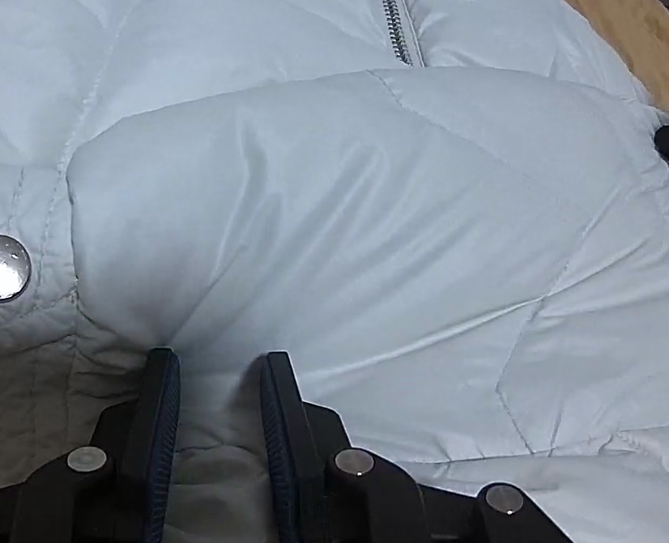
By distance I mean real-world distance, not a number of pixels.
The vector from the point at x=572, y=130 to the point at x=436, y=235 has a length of 12 cm.
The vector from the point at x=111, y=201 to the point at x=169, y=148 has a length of 2 cm.
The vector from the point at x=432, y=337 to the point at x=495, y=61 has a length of 17 cm.
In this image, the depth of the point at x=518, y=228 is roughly 18 cm.
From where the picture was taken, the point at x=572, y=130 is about 22 cm away.
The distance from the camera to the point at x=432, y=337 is 15 cm.
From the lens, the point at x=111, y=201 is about 12 cm away.
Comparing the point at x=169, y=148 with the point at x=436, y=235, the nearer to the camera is the point at x=169, y=148.
